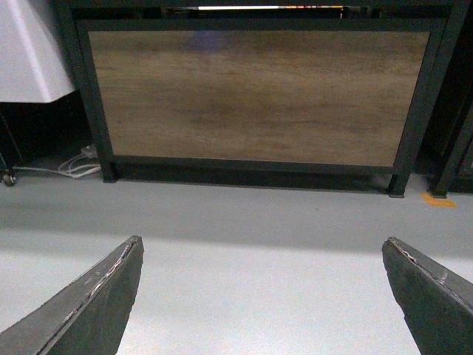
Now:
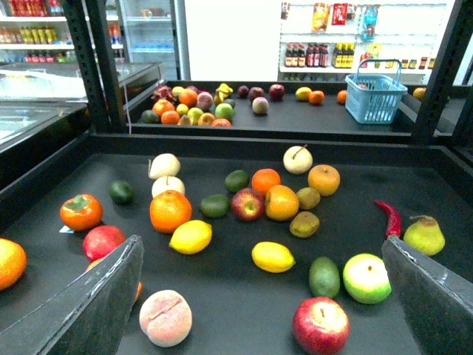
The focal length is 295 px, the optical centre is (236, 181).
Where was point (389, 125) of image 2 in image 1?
hidden
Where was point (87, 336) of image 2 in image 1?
on the gripper
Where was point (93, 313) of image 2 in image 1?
on the gripper
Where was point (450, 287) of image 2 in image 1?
on the gripper
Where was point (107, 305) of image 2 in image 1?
on the gripper
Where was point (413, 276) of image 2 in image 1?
on the gripper
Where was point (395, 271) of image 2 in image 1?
on the gripper
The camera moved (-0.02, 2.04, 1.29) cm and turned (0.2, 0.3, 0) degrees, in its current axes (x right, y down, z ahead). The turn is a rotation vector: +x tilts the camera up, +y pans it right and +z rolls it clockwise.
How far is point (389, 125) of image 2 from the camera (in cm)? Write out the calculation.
Same point in image 1: hidden, so can't triangulate
Depth by eye ≈ 131.5 cm
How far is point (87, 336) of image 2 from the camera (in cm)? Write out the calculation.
Same point in image 1: it moves with the camera, so can't triangulate
Depth by eye ≈ 7.0 cm
